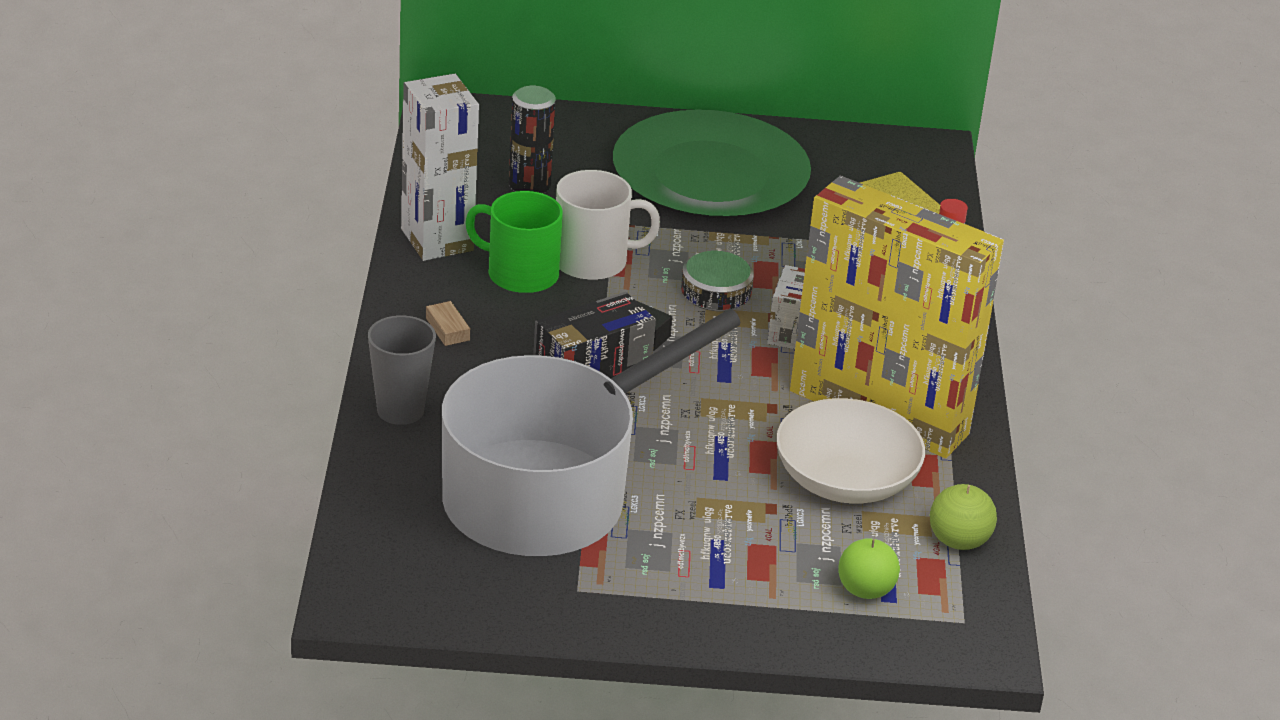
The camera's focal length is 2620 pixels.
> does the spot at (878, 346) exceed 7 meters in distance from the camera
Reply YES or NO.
NO
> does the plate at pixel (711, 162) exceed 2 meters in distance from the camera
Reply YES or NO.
YES
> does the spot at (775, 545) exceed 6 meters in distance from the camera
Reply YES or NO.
NO
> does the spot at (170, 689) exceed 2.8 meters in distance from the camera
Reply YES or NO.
YES
